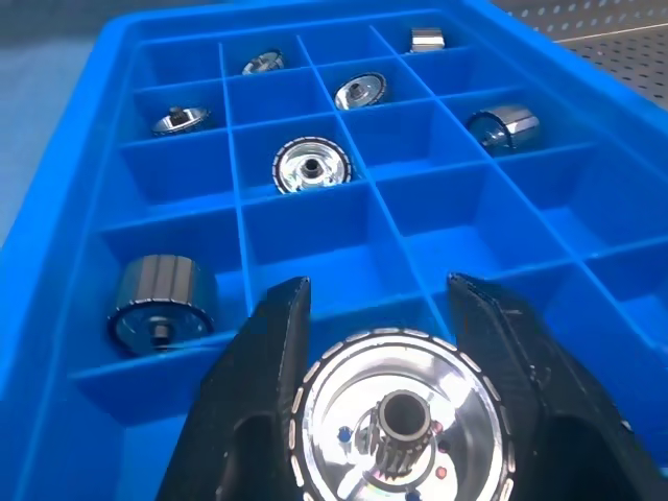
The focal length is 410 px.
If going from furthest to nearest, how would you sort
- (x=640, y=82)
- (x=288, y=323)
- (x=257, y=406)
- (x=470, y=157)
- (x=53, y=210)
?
1. (x=640, y=82)
2. (x=470, y=157)
3. (x=53, y=210)
4. (x=288, y=323)
5. (x=257, y=406)

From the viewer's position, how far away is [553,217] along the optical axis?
196mm

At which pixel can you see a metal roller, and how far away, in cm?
(395, 424), 7.6 cm

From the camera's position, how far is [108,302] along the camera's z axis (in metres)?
0.144

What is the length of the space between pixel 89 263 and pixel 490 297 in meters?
0.127

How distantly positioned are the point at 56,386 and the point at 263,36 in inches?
9.45

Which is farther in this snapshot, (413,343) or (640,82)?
(640,82)

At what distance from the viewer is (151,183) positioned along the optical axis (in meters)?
0.199

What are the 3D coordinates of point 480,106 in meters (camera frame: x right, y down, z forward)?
(0.079, -0.077, 0.215)

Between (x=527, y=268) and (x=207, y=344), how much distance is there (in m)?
0.104

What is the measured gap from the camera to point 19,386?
0.303ft

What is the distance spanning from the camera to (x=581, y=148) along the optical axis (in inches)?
7.07

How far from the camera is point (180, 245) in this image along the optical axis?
0.530 ft

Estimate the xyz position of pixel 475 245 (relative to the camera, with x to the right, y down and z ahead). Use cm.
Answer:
(6.5, -0.2, 18.4)

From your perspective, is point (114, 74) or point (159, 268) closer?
point (159, 268)

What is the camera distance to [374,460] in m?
0.074

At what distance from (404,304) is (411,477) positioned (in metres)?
0.060

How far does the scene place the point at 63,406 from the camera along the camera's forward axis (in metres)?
0.105
